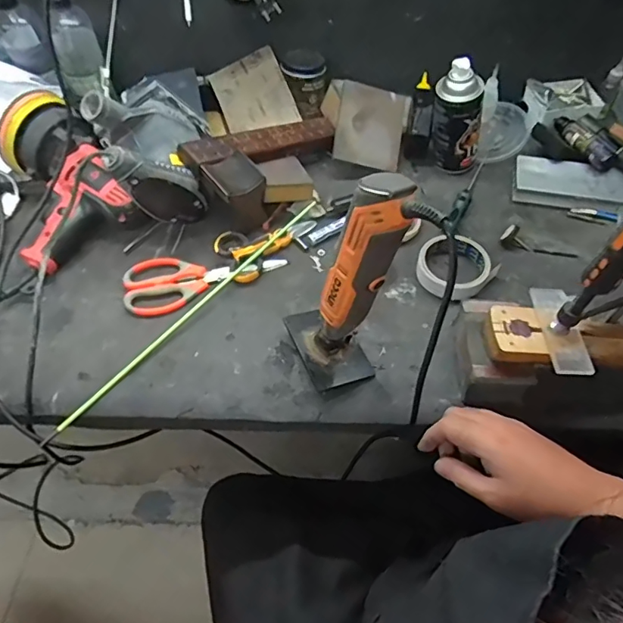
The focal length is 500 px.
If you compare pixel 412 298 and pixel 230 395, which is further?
pixel 412 298

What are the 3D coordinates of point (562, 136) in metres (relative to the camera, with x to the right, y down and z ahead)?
(0.367, -0.255, 0.715)

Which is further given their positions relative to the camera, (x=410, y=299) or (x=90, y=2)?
(x=90, y=2)

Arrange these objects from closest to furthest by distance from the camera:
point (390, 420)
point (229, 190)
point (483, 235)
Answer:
point (390, 420) → point (229, 190) → point (483, 235)

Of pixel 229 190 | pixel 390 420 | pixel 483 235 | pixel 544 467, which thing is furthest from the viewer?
pixel 483 235

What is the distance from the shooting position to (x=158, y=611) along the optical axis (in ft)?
3.718

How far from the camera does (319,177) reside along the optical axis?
29.23 inches

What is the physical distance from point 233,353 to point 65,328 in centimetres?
21.3

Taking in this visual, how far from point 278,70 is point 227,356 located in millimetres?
466

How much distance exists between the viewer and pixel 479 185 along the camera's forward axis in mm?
729

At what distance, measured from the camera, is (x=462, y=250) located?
65.7 cm

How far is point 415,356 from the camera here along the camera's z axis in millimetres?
575

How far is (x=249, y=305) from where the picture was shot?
0.633m

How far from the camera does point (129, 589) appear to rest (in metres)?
1.140

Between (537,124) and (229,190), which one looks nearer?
(229,190)

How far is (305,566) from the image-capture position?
0.610m

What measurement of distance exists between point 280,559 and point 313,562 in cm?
4.2

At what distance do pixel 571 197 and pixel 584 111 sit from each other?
0.169m

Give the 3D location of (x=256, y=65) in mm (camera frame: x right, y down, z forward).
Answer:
(-86, -384, 779)

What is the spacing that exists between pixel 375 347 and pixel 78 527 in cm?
99.2

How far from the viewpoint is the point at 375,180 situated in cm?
40.0

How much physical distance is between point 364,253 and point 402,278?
0.229 m

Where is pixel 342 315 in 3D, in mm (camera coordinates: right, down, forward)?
(31, 4, 494)
